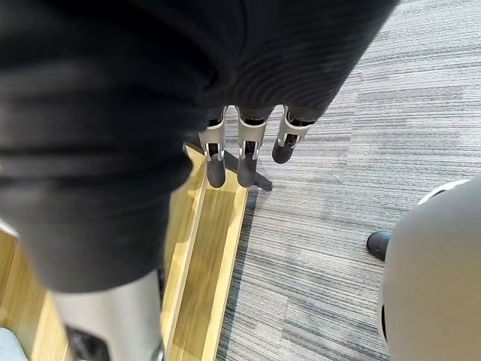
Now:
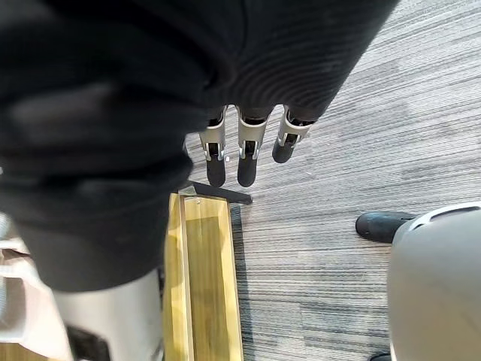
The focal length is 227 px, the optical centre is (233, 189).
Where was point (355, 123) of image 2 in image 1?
[400, 139]
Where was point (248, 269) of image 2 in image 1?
[248, 252]
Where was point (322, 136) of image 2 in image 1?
[361, 143]
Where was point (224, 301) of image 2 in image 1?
[218, 272]
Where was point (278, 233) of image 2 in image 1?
[288, 226]
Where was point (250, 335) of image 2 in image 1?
[232, 312]
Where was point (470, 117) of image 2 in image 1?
out of view
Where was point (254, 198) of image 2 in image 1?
[275, 186]
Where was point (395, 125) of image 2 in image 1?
[441, 152]
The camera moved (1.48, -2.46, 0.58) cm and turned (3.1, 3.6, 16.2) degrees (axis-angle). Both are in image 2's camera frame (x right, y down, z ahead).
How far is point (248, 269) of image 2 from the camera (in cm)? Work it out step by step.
Same point in image 1: (248, 252)
Lens distortion: small
Corrected for the turn = (248, 252) rotated by (-3.1, -3.6, -16.2) degrees = (253, 260)
Shift in y = 260 - 269 = -9 px, too small to triangulate
Depth by eye ~ 63.7 cm
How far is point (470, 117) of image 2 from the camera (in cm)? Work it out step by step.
Same point in image 1: out of view, so can't triangulate
Depth by eye ~ 43.4 cm
